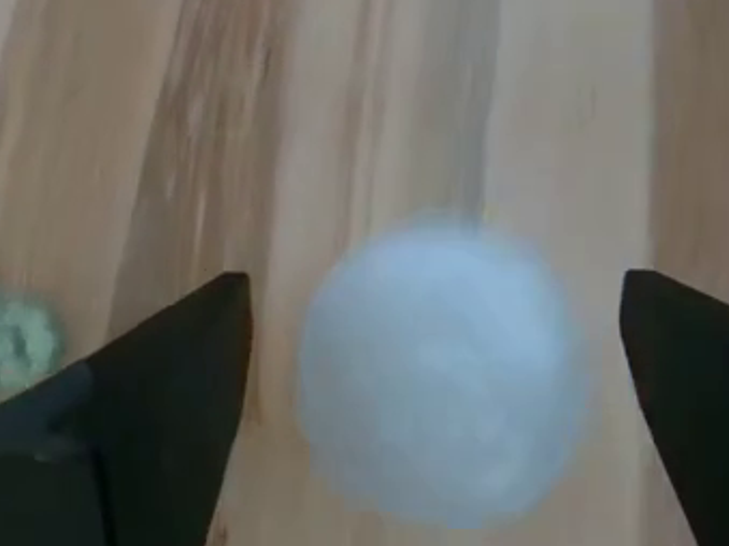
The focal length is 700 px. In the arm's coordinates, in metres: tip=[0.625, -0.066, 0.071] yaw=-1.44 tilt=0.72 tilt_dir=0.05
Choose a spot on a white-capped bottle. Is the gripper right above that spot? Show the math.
White-capped bottle: at (441, 370)
Where the gripper would land: (414, 298)
Error right in the picture ≈ 0.004 m
Error up in the picture ≈ -0.012 m
Picture right, in the arm's axes = (cos(yaw), sin(yaw)) = (cos(-1.44), sin(-1.44)) = (0.130, -0.991)
Picture up, in the arm's axes = (-sin(yaw), cos(yaw)) = (0.991, 0.130)
Move = error right * picture right + error up * picture up = 0.004 * (0.130, -0.991) + (-0.012) * (0.991, 0.130) = (-0.011, -0.006) m
Target = tip + move = (0.625, -0.066) + (-0.011, -0.006) = (0.614, -0.072) m
Length of the move = sqrt((-0.011)^2 + (-0.006)^2) = 0.013 m
Lined up (within 0.02 m)? 0.013 < 0.02, so yes
